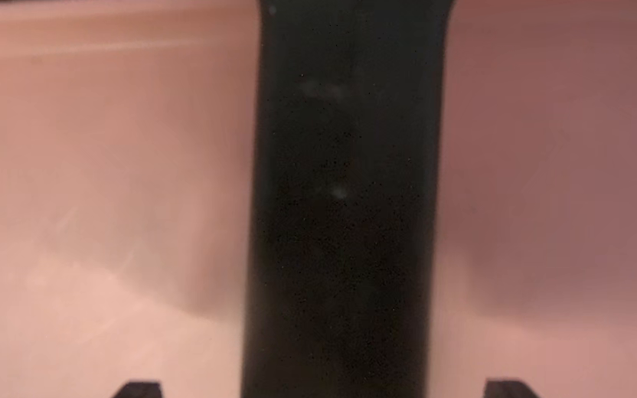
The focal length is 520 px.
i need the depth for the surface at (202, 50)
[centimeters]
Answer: 10.1 centimeters.
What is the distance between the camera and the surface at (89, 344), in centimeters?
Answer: It's about 12.3 centimeters away.
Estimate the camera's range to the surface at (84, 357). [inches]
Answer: The surface at (84, 357) sits about 4.9 inches away.
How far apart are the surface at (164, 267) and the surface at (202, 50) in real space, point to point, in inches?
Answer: 1.8 inches or so.
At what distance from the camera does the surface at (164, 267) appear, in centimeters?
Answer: The camera is 11.8 centimeters from the surface at (164, 267).
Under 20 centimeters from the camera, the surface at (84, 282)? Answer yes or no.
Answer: yes
